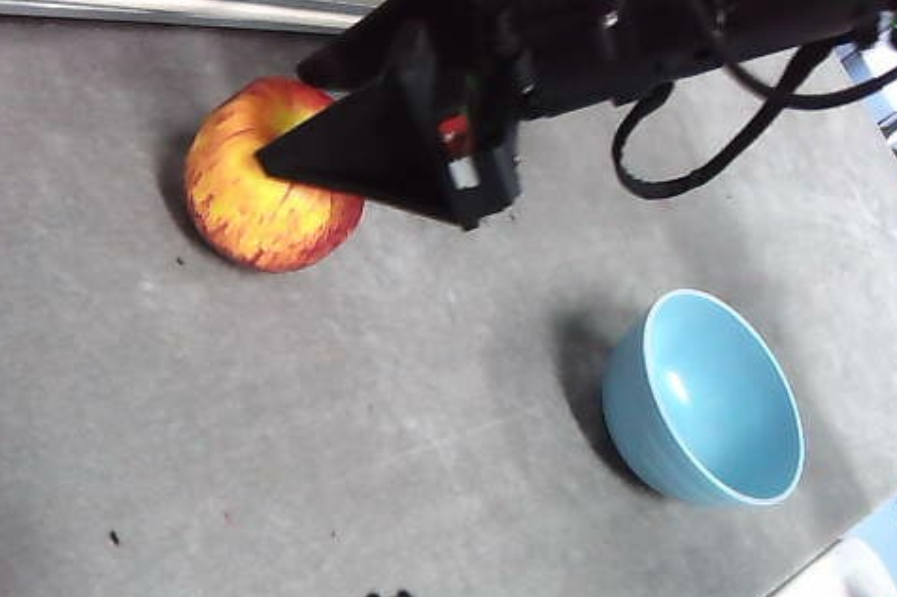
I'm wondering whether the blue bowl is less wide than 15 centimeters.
Yes
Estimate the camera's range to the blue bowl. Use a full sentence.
The image puts the blue bowl at a depth of 50.8 centimeters.
